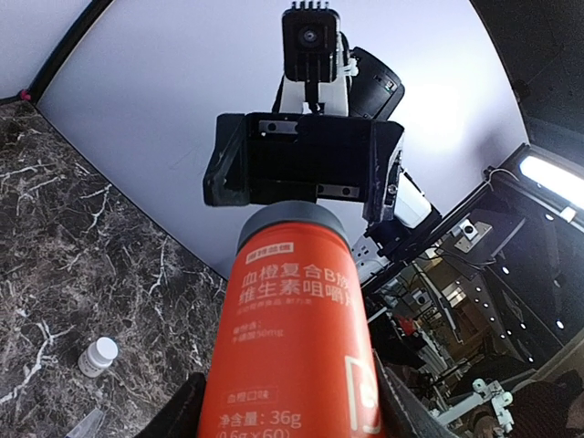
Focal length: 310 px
Input: I'd like the distance from the camera to the point at (549, 134). (Unit: inches) Number only.
Output: 78.6
Input: How far are the point at (442, 26) and the point at (98, 370) from each other? (Unit: inches) Number only.
Output: 36.4
Input: The point at (119, 227) closer than 13 inches to the lens? True or false?
Output: False
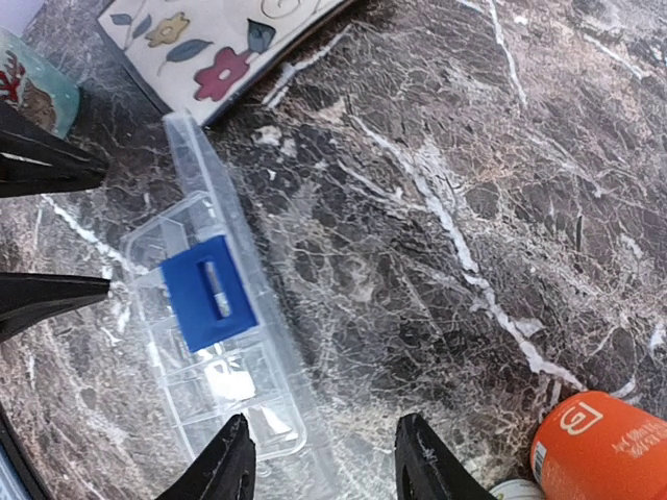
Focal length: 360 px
Input: I'd like the distance from the camera to the point at (536, 150). (Unit: inches) Number only.
Output: 5.7
Input: How far are the point at (245, 209) and the point at (263, 90) from each other? (Unit: inches) Number only.
Output: 2.8
Input: The point at (511, 420) closer than 2 inches to the lens? True or false?
Output: False
